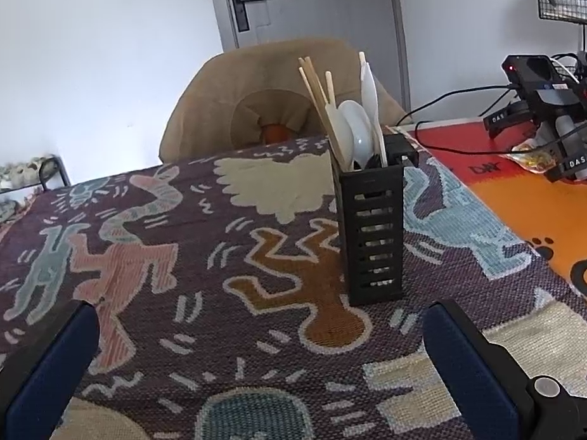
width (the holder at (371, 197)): 4.8 centimetres.
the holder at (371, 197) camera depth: 26.5 centimetres.
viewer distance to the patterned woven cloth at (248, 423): 22.6 centimetres.
